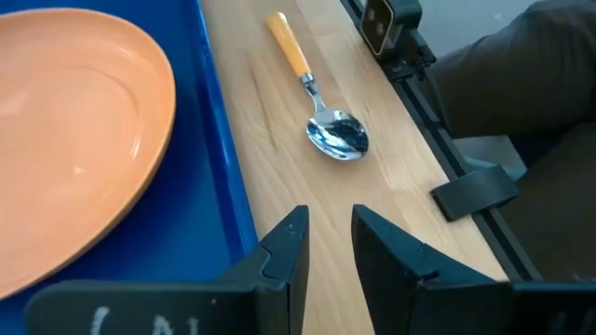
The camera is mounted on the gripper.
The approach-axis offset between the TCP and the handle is 24 cm.
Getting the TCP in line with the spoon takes 2 cm to the right and 0 cm up.
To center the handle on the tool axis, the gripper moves 3 cm to the left and 9 cm up.
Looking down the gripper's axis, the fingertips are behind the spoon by 14 cm.
